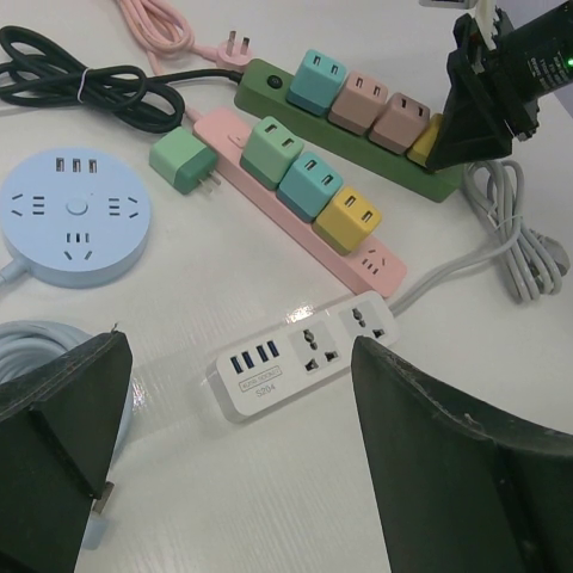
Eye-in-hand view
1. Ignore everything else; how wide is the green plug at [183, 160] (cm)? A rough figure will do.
5 cm
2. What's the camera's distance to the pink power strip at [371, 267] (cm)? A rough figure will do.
41 cm
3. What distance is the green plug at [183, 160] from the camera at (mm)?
392 mm
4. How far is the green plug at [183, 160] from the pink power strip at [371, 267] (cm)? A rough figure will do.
19 cm
